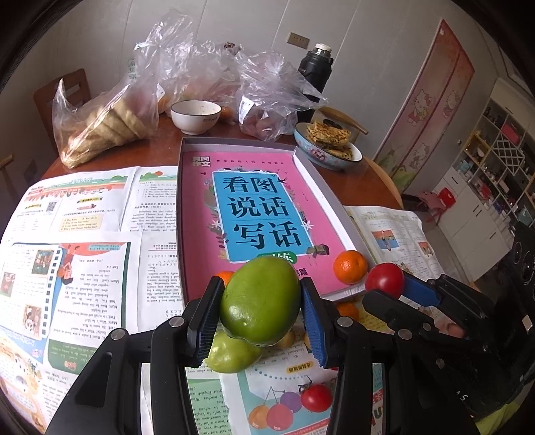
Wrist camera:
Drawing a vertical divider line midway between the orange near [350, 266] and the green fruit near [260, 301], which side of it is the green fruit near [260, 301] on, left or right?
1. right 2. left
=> 2. left
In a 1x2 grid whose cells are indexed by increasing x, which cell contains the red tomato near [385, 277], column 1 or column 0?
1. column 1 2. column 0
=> 1. column 1
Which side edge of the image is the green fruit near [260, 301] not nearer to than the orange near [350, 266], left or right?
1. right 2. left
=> 1. right
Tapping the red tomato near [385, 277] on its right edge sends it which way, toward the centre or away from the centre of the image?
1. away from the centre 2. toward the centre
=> 2. toward the centre
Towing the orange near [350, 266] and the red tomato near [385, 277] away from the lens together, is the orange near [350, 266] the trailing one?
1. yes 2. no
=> 2. no
